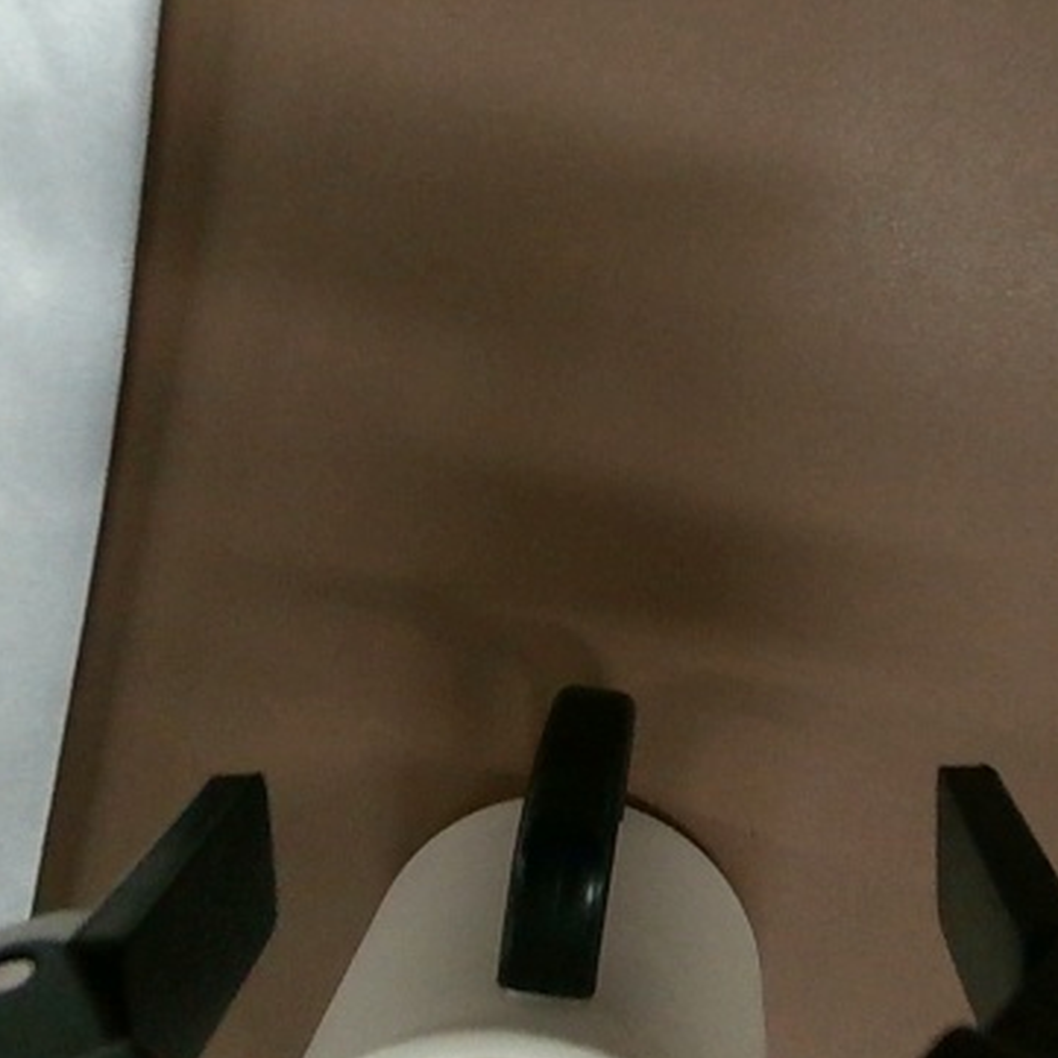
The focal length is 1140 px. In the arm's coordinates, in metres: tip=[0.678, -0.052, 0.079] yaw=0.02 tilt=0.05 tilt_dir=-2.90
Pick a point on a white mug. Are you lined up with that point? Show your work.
White mug: at (543, 974)
Spot straight below the gripper: (644, 601)
Offset right in the picture ≈ -0.012 m
Offset up in the picture ≈ -0.039 m
Picture right, in the arm's axes = (cos(yaw), sin(yaw)) = (cos(0.02), sin(0.02)) = (1.000, 0.020)
Picture up, in the arm's axes = (-sin(yaw), cos(yaw)) = (-0.020, 1.000)
Move = offset right × picture right + offset up × picture up = -0.012 × (1.000, 0.020) + (-0.039) × (-0.020, 1.000) = (-0.011, -0.039) m
New position = tip + move = (0.678, -0.052) + (-0.011, -0.039) = (0.667, -0.091) m
Length of the move = √((-0.011)² + (-0.039)²) = 0.041 m
Lined up (within 0.02 m)? 0.041 ≥ 0.02, so no
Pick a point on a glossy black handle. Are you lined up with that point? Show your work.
Glossy black handle: at (567, 871)
Spot straight below the gripper: (644, 601)
Offset right in the picture ≈ -0.008 m
Offset up in the picture ≈ -0.025 m
Picture right, in the arm's axes = (cos(yaw), sin(yaw)) = (cos(0.02), sin(0.02)) = (1.000, 0.020)
Picture up, in the arm's axes = (-sin(yaw), cos(yaw)) = (-0.020, 1.000)
Move = offset right × picture right + offset up × picture up = -0.008 × (1.000, 0.020) + (-0.025) × (-0.020, 1.000) = (-0.007, -0.025) m
New position = tip + move = (0.678, -0.052) + (-0.007, -0.025) = (0.671, -0.077) m
Length of the move = √((-0.007)² + (-0.025)²) = 0.026 m
Lined up (within 0.02 m)? 0.026 ≥ 0.02, so no
